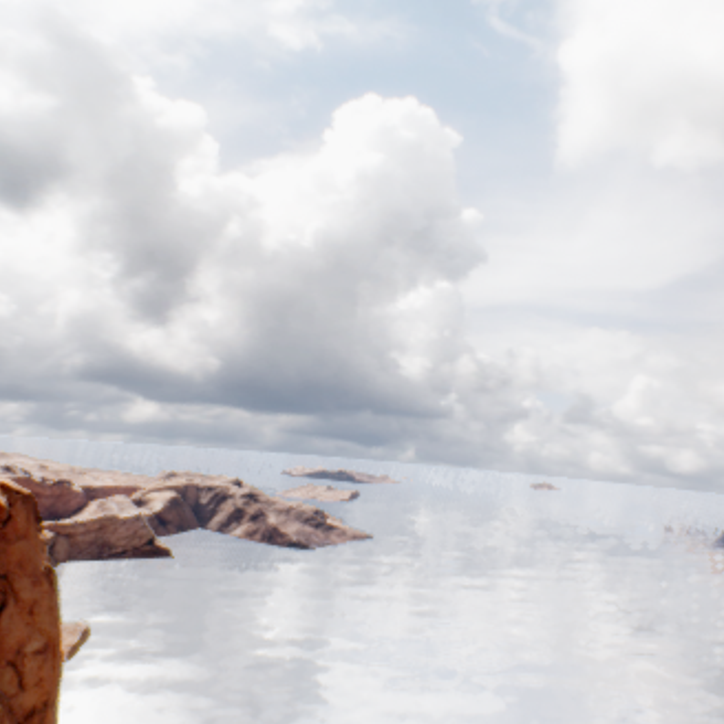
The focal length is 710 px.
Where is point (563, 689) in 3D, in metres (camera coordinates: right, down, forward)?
(21.84, 34.59, 74.65)

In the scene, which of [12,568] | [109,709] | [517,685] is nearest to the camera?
[12,568]

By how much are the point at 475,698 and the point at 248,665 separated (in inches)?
940

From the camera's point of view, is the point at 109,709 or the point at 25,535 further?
the point at 109,709

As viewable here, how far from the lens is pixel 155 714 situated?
63.6 metres

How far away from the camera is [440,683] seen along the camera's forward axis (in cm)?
7458

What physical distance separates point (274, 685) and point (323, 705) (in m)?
6.59

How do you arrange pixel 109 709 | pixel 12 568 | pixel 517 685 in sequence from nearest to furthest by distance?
pixel 12 568 → pixel 109 709 → pixel 517 685

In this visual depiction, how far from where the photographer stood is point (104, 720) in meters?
61.8

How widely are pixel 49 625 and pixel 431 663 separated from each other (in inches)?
1663

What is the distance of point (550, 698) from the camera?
71986mm

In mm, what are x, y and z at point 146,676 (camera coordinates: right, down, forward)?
(-20338, 30502, 72151)

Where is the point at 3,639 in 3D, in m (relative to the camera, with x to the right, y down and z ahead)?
(-24.42, 19.12, 52.15)

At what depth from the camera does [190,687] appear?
69941 mm

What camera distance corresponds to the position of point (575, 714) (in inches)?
2691

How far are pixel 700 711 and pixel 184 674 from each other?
52.1 meters

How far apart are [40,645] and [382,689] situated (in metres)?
33.0

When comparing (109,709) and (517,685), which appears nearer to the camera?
(109,709)

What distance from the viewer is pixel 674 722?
67.4 meters

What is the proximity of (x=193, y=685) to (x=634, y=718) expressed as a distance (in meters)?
42.6

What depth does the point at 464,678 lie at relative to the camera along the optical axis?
7637 cm

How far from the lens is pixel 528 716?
221 feet
